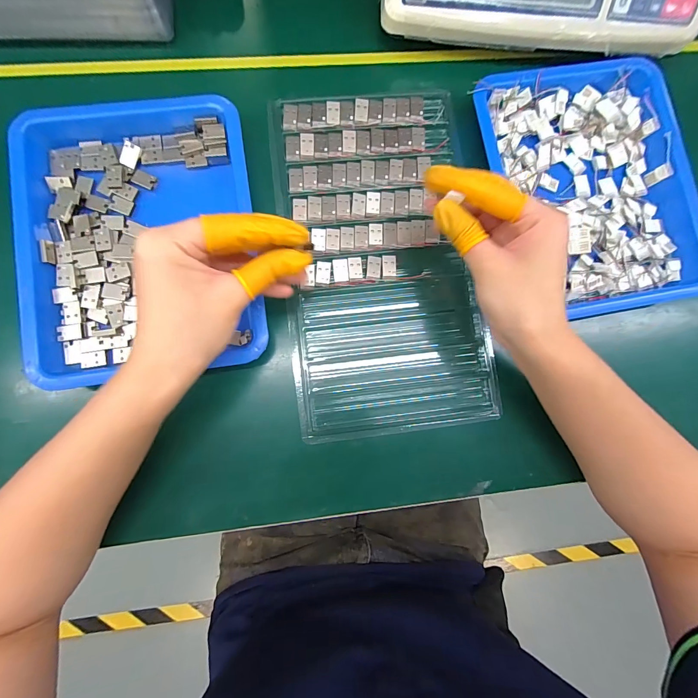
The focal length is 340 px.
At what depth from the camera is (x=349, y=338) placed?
29.0 cm

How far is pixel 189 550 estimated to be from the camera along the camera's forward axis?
1.175 metres

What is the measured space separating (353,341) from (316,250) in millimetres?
81

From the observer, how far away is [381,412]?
286mm

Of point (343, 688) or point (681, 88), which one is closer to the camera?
point (343, 688)

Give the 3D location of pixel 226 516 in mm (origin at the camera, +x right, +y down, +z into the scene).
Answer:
(-97, 131, 266)

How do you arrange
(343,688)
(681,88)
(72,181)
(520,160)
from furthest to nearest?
(681,88), (520,160), (72,181), (343,688)

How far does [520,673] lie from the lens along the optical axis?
244mm

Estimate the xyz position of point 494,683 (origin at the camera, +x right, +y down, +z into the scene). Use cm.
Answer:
(10.0, 23.0, 23.4)

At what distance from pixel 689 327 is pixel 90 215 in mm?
518

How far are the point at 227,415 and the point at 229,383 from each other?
26 millimetres

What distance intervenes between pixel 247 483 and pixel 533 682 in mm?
243

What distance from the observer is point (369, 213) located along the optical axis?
0.962ft

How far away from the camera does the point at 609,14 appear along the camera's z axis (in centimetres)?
29.4

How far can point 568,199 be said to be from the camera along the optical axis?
311 mm

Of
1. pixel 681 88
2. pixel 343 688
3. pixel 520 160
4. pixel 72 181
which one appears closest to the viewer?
pixel 343 688

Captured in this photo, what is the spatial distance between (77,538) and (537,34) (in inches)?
20.68

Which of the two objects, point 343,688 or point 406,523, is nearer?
point 343,688

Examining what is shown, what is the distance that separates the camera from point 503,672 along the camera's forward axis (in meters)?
0.246

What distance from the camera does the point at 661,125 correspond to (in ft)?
0.997

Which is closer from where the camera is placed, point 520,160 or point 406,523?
point 520,160

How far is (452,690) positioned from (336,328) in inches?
10.44

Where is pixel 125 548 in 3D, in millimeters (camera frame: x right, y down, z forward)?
(-707, 630, 1063)
